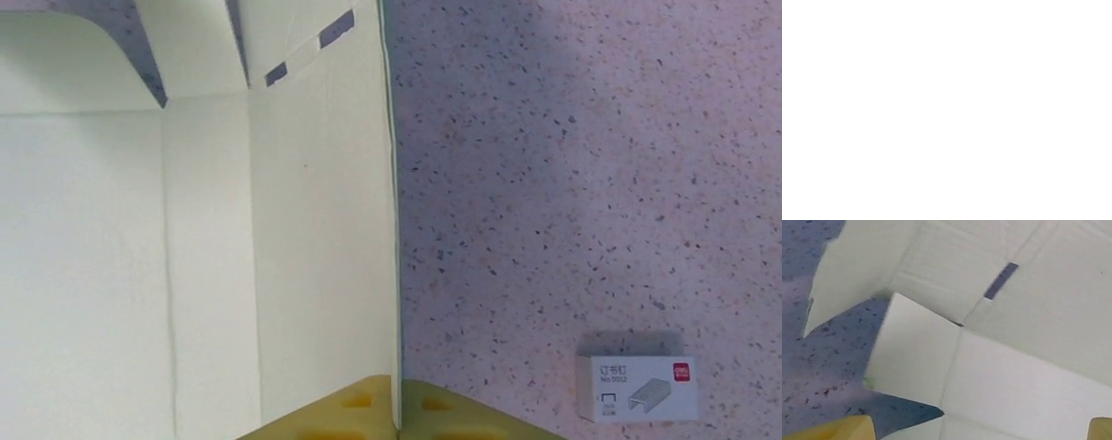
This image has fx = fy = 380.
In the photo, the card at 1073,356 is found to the right of the gripper.
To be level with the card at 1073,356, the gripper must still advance 9 cm.
